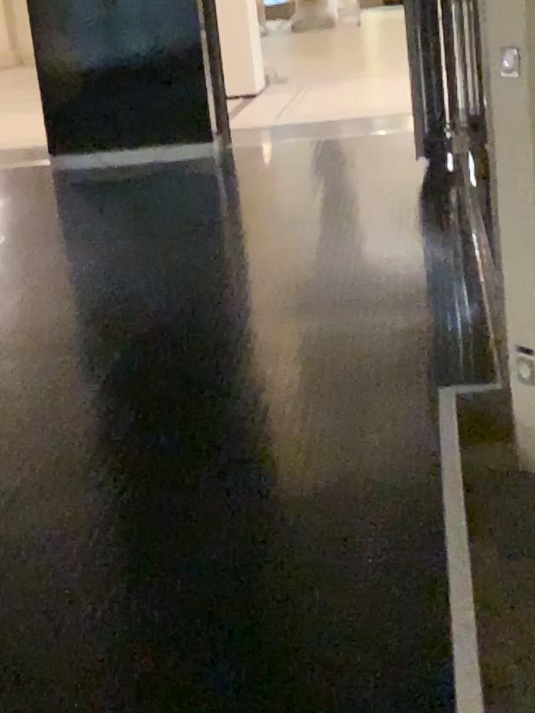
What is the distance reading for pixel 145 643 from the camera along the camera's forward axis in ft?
10.0

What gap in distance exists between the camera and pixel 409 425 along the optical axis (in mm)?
3978

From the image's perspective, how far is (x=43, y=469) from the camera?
4.00 metres

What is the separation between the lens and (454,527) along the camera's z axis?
3088 mm

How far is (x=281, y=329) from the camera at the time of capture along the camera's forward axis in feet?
15.8

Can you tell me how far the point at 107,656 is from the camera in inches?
119

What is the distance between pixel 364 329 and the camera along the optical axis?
475cm

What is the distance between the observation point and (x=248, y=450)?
3957mm
